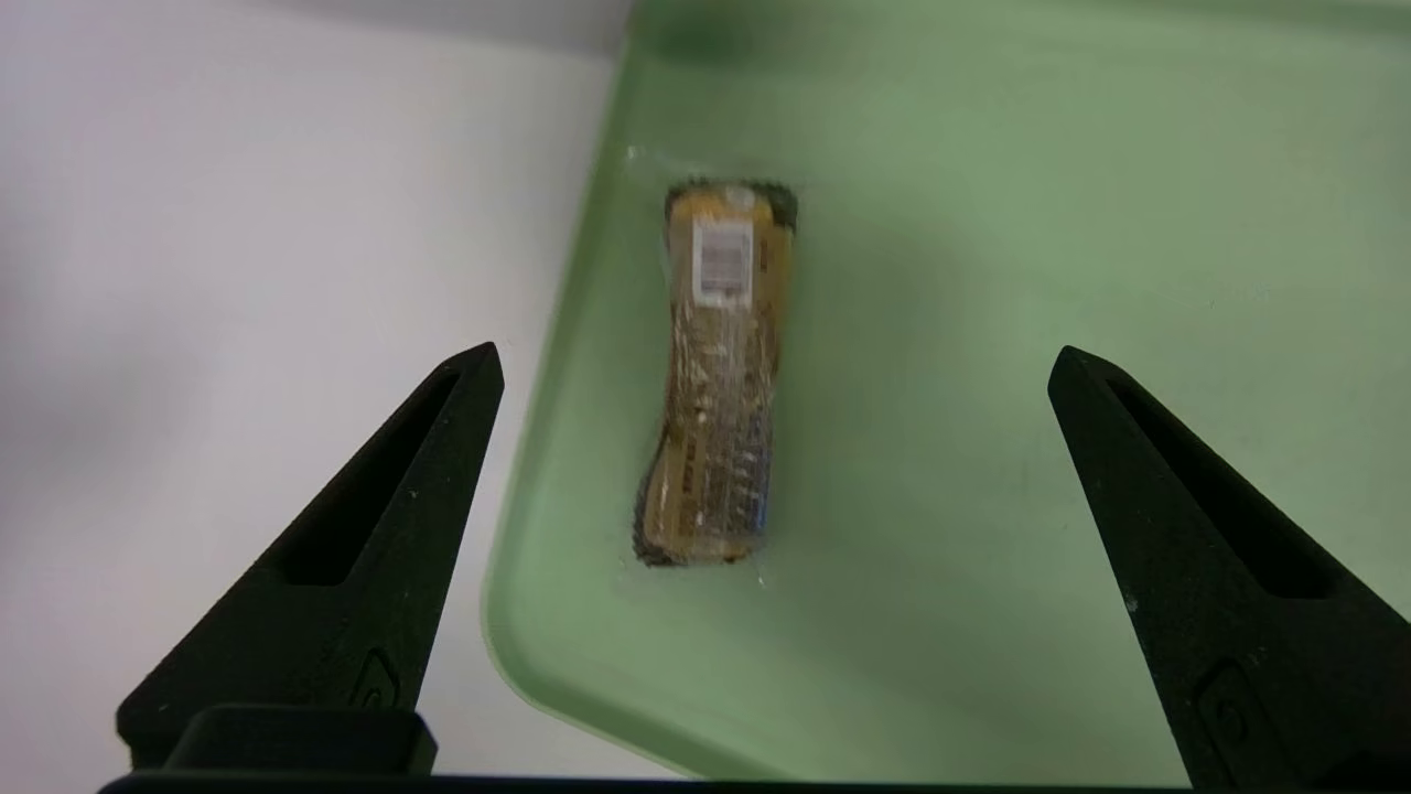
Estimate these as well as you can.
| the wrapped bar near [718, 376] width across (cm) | 3 |
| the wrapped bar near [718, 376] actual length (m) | 0.11 |
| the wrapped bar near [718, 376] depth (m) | 0.20 |
